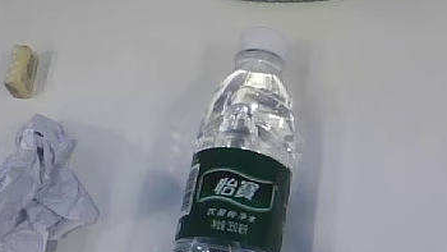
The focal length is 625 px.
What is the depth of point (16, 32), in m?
0.49
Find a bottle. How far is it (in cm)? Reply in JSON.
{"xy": [237, 189], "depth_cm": 33.9}
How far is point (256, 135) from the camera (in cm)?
35.7
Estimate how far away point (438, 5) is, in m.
0.44
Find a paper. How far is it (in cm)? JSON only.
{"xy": [28, 197], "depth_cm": 37.0}
